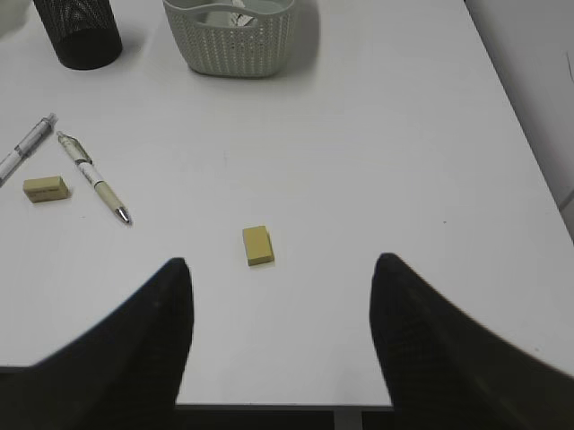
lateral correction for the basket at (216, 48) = Left.
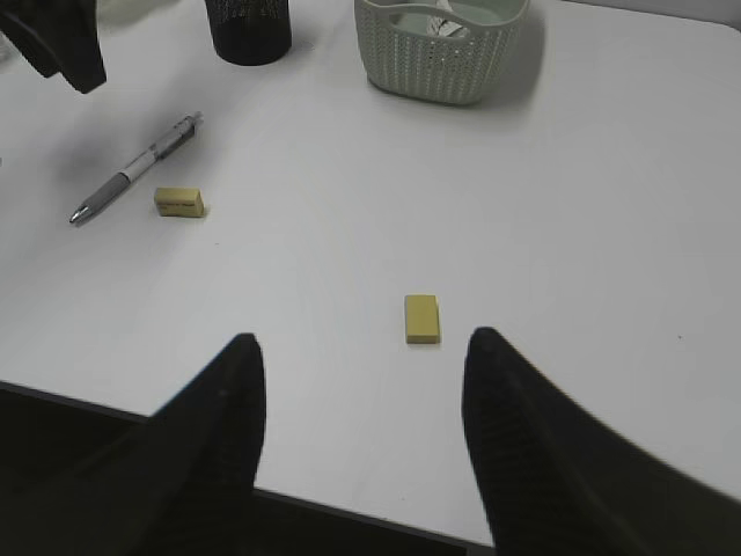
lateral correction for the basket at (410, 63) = Right.
